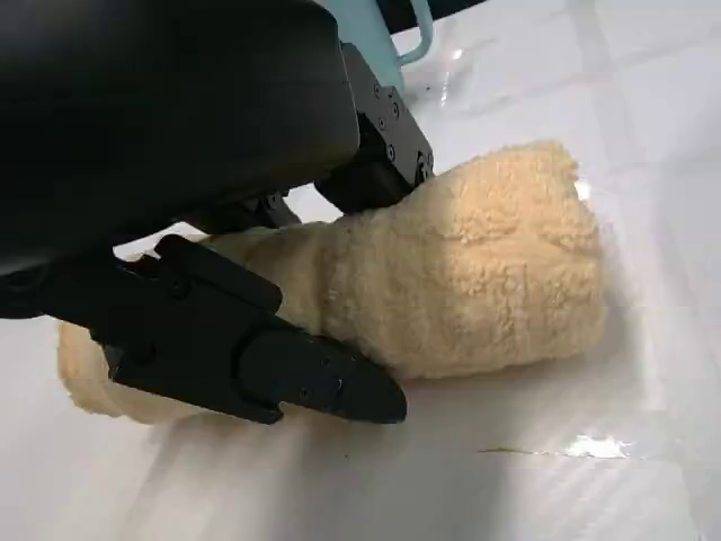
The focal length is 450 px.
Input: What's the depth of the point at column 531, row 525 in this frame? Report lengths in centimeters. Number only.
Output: 10.0
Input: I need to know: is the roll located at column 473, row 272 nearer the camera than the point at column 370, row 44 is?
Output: Yes
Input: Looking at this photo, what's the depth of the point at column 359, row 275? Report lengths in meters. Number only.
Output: 0.117
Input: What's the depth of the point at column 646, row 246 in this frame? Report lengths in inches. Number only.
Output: 5.4
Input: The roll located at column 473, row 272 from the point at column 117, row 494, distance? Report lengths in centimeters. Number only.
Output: 16.1
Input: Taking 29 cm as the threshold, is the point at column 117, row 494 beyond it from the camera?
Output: No
